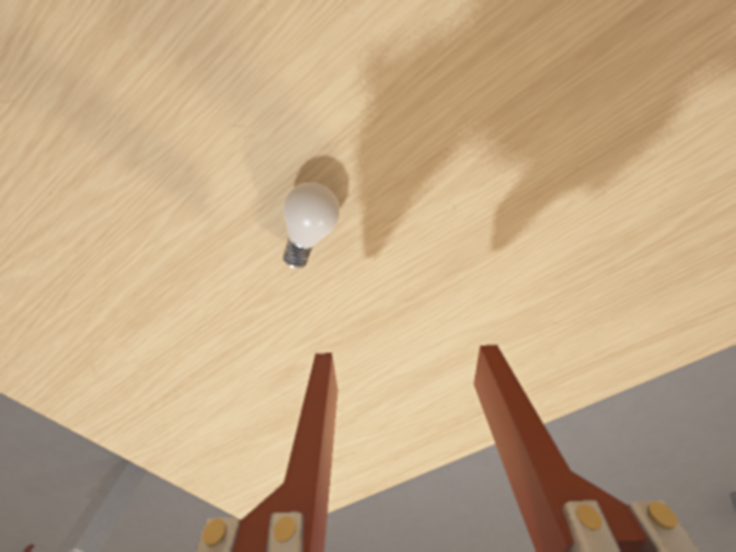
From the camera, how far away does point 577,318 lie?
18.3 cm

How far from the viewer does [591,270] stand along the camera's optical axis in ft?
0.550

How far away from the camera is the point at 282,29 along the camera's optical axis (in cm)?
11.6

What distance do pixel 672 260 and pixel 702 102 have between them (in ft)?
0.248

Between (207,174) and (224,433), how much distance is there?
0.182m

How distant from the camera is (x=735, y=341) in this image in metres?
0.193

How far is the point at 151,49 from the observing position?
0.389 ft

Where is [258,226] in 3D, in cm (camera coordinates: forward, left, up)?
(15.3, 5.3, 2.4)

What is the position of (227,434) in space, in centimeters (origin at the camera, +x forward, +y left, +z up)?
(22.8, 10.1, -11.4)

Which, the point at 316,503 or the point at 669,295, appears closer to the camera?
the point at 316,503

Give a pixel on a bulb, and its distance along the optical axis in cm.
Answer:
(308, 220), 12.7 cm

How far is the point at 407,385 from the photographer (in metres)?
0.207

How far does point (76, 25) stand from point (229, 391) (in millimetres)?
190

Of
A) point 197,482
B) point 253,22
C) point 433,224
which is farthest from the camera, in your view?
point 197,482

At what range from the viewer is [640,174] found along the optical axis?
14.4 cm

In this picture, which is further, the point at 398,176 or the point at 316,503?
the point at 398,176

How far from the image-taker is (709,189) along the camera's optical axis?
0.484 feet

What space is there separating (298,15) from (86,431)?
289 millimetres
